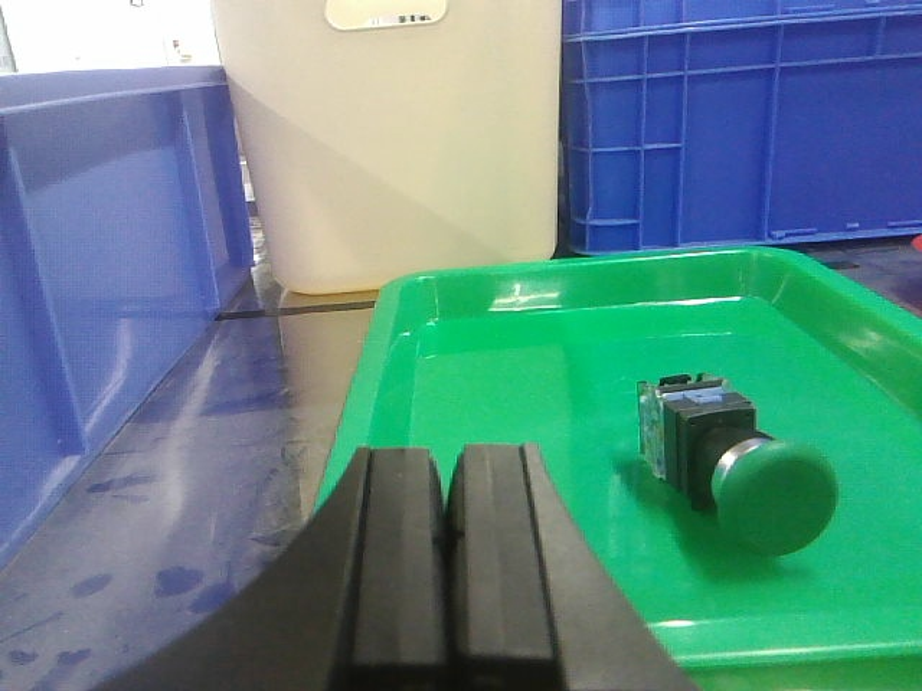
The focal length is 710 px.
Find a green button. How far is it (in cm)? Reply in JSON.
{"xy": [775, 495], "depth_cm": 22.0}
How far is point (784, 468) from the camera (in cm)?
21.7
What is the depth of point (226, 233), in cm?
53.3
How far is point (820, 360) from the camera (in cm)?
36.2
